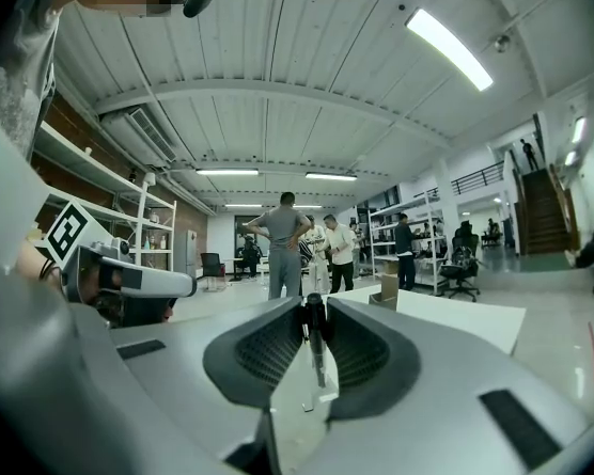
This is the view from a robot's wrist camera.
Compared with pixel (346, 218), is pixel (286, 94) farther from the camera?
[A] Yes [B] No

[B] No

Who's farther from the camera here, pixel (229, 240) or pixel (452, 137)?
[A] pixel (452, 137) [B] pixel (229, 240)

[B] pixel (229, 240)

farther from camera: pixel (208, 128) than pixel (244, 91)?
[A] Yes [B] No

[A] Yes

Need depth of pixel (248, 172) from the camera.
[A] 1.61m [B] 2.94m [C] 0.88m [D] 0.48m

[B] 2.94m

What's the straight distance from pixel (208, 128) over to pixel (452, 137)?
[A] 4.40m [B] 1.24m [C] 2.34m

[A] 4.40m

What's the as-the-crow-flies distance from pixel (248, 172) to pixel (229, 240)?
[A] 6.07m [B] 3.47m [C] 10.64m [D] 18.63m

[B] 3.47m

